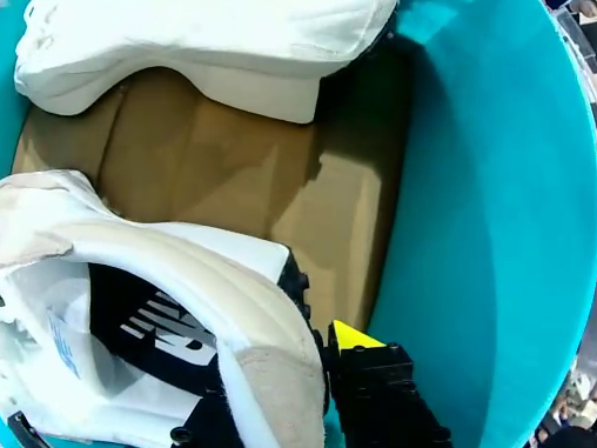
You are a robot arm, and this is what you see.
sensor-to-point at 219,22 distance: 0.078 m
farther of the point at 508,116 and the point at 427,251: the point at 427,251
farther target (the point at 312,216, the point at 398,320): the point at 312,216
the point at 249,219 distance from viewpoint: 0.148 m
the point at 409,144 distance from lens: 0.157 m
